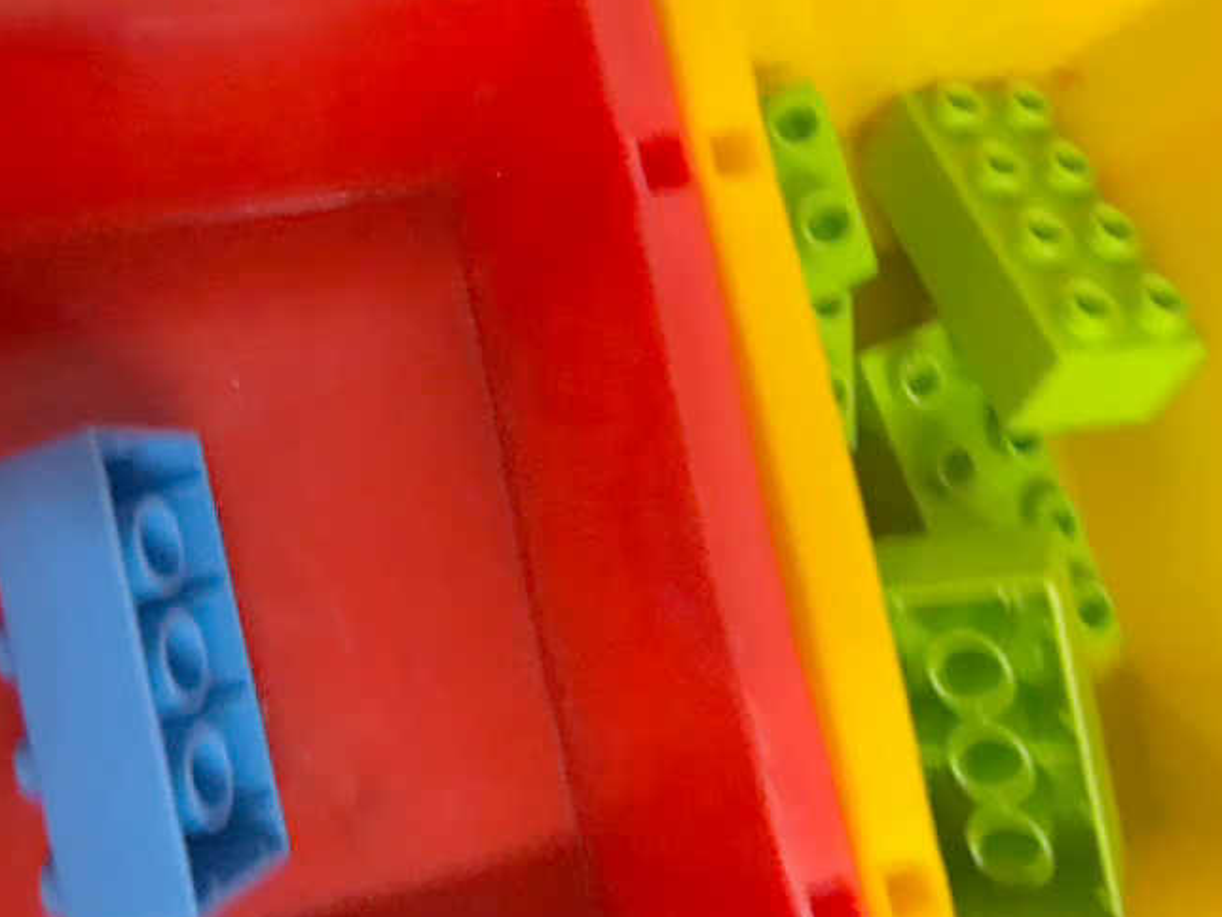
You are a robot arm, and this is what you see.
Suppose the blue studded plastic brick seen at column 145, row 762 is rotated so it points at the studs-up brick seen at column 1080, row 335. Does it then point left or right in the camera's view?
right

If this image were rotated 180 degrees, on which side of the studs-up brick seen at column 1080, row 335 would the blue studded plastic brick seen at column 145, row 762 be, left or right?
right

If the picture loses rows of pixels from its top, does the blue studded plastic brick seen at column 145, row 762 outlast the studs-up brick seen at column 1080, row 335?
yes

